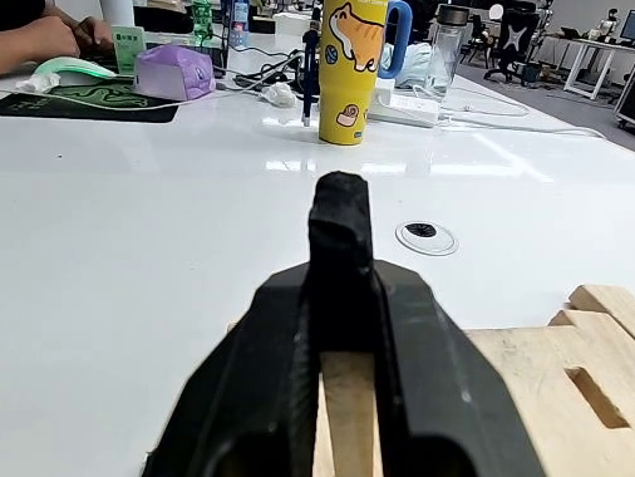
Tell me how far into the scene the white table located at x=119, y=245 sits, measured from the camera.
30 cm
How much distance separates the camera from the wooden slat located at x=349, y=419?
9 cm
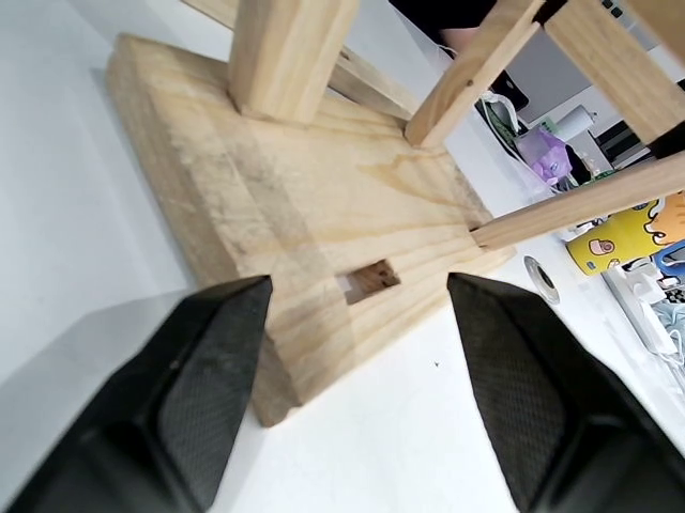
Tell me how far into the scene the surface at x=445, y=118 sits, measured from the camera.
23 cm
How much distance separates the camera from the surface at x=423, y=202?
21 cm
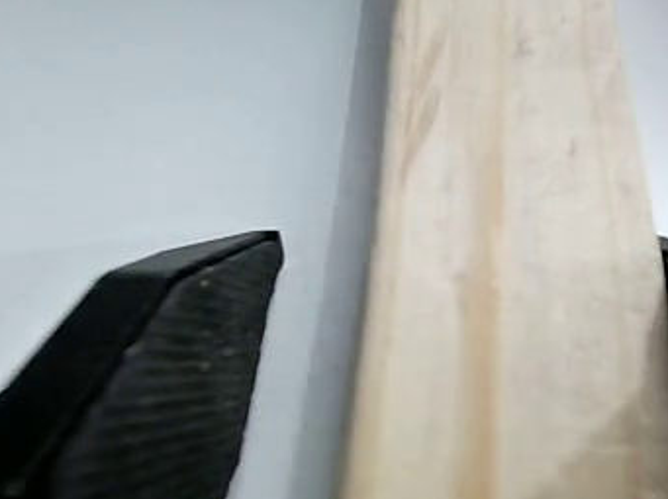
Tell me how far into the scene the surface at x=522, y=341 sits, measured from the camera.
7 cm
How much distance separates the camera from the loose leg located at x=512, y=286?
7 cm
